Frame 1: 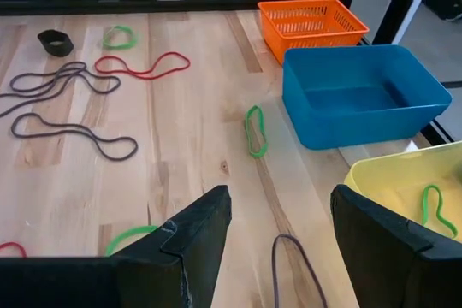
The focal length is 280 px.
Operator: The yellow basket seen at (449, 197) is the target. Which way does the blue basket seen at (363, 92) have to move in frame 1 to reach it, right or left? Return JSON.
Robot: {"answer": "right"}
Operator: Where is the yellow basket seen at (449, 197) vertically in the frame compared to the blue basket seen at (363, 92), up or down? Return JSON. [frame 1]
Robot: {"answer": "down"}
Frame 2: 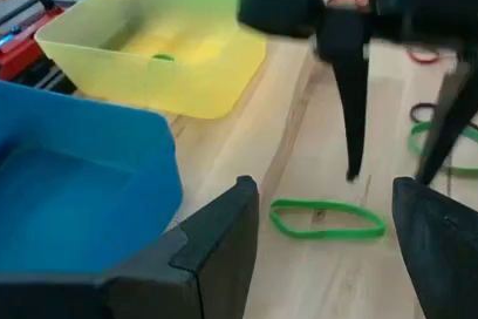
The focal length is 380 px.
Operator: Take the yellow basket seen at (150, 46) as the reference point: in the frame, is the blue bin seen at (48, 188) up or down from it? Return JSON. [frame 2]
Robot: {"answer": "down"}
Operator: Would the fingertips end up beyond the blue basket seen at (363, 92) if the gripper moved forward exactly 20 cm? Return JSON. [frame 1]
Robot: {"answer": false}
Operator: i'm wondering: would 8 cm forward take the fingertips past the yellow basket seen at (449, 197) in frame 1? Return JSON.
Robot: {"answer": false}
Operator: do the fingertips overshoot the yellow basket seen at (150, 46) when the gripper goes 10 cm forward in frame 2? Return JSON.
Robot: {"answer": false}
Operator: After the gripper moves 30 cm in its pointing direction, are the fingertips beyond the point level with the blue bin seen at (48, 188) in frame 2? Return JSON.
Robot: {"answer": true}
